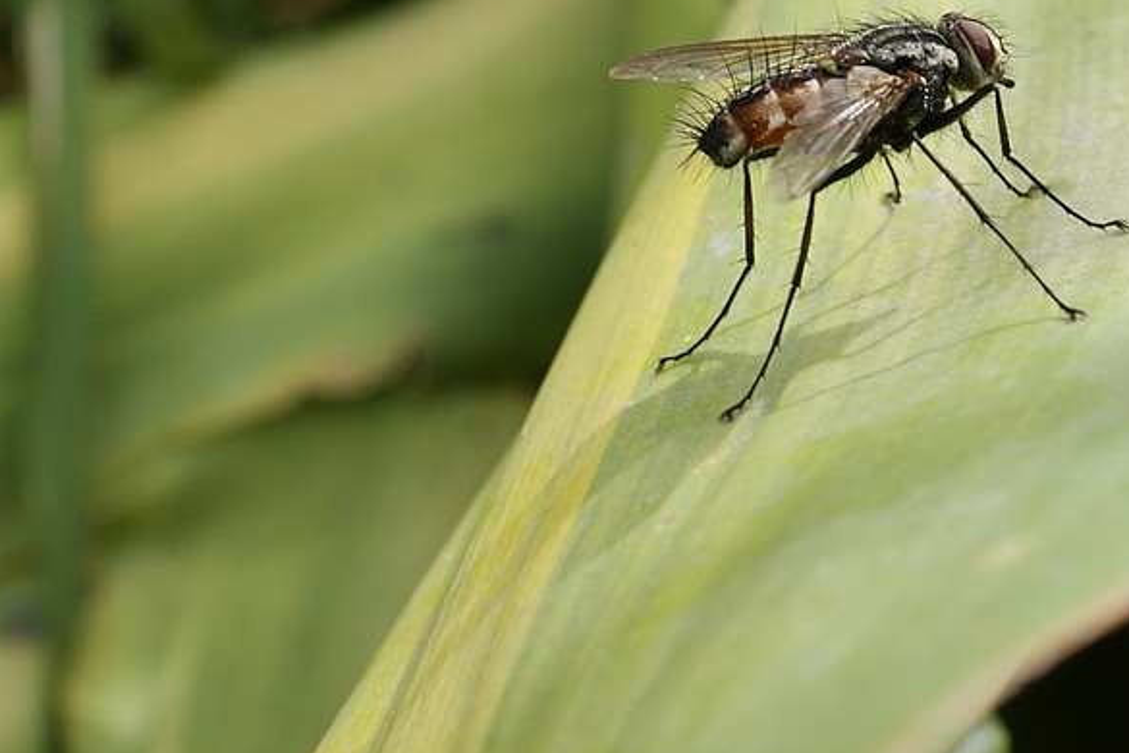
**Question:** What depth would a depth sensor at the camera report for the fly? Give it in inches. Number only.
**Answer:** 2.9

